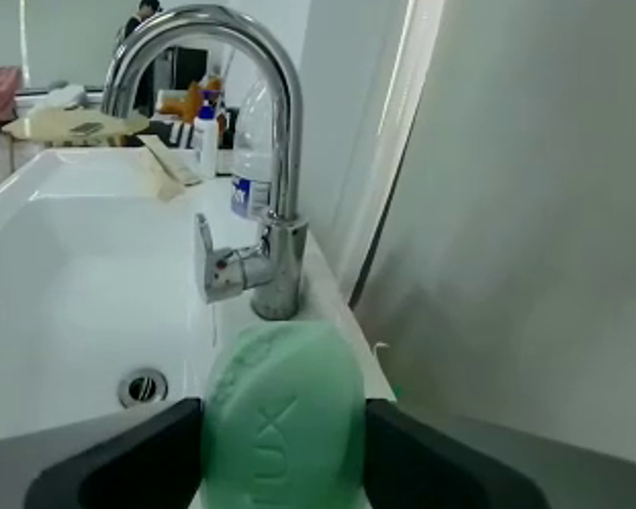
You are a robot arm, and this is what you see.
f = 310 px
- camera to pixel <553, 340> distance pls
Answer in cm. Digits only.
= 28.5
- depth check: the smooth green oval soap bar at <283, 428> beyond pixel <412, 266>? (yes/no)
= no
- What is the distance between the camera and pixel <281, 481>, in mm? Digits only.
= 76
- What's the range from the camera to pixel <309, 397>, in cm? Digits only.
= 8.8
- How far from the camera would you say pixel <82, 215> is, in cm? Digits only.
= 45.7
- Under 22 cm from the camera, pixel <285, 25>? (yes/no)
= no
